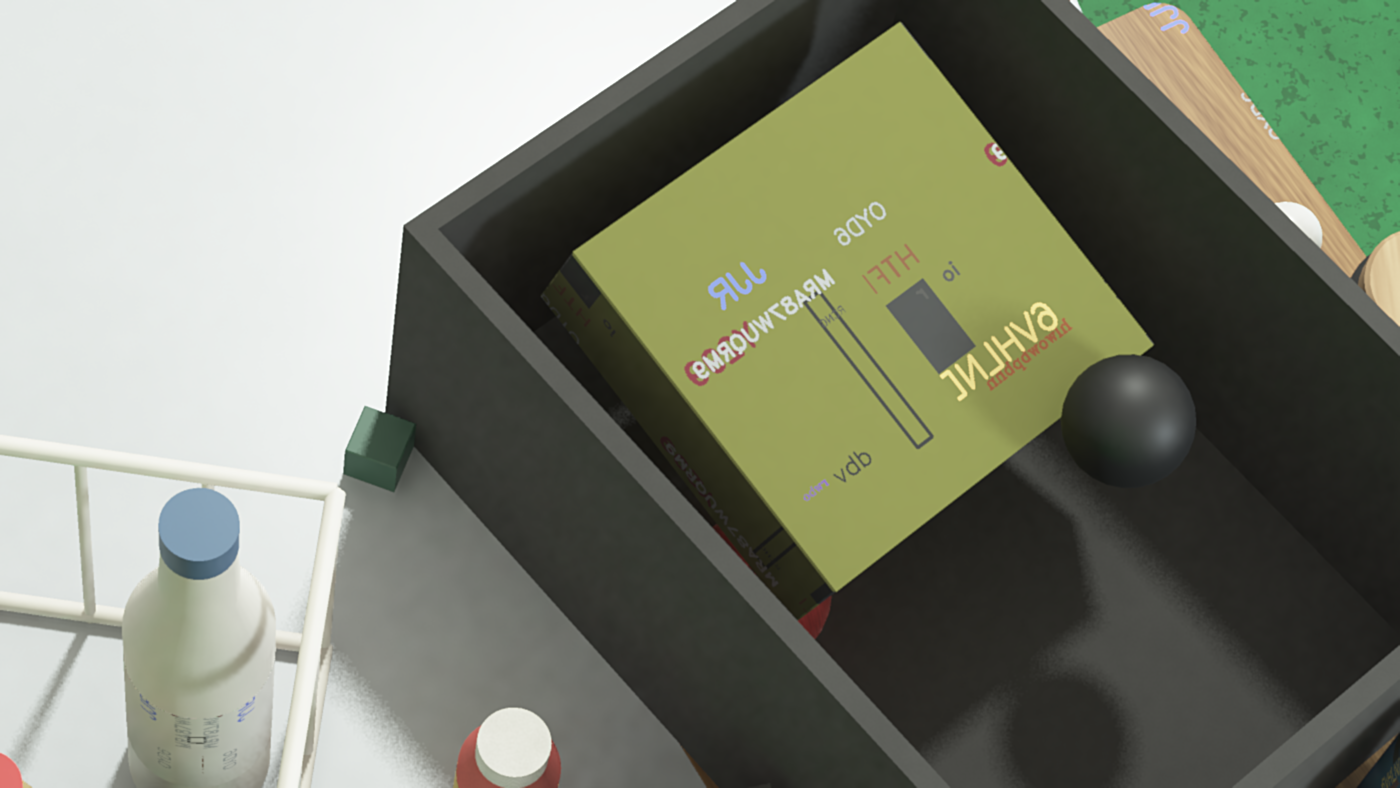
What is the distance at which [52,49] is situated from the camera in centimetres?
168.9

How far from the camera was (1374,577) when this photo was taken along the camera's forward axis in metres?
1.619

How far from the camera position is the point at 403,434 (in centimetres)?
159.2

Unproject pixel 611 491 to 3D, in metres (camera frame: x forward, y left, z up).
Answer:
(1.461, 0.036, -0.039)

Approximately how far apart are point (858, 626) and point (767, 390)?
0.156 m

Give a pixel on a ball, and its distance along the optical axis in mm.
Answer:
(1128,421), 1482 mm

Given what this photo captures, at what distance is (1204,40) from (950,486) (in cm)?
37.1

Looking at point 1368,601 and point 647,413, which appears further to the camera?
point 1368,601

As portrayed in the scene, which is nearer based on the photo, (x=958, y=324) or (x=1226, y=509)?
(x=958, y=324)

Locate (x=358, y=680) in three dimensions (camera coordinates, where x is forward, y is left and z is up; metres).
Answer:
(1.563, 0.148, -0.124)

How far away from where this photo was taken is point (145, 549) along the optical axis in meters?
1.579

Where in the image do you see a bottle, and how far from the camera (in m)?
(199,655), 1.388 m

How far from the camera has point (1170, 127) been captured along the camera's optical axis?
60.66 inches

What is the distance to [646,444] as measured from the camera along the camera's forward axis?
5.343 ft

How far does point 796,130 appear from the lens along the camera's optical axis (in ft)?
5.017

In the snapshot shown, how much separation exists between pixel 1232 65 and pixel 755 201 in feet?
3.459

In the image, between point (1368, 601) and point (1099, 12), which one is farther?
point (1099, 12)

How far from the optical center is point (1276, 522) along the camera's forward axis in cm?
165.0

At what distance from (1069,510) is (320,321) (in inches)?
13.80
